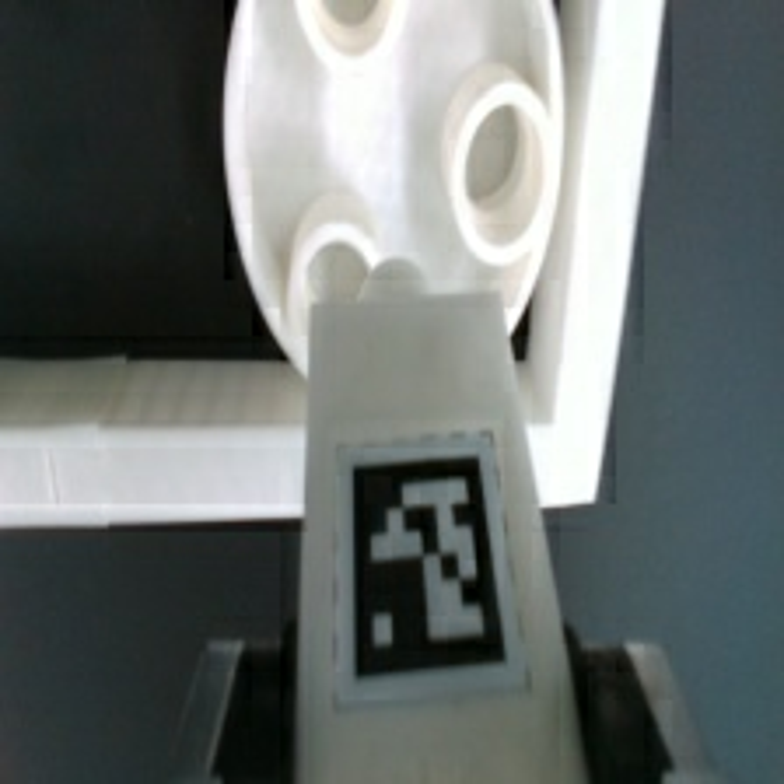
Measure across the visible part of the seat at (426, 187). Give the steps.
Real span ≈ 10.2 cm
Edge pixels: (229, 187), (558, 187)
Apparent span = 558 − 229 = 329 px
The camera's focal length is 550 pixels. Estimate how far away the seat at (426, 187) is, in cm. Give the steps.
Distance from the camera = focal length × real span ÷ apparent span = 550 × 10.2 ÷ 329 = 17.1 cm
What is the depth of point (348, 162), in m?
0.187
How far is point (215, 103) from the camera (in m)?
0.183
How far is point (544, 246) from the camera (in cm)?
17.9
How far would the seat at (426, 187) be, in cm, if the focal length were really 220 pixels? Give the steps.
Distance from the camera = focal length × real span ÷ apparent span = 220 × 10.2 ÷ 329 = 6.8 cm
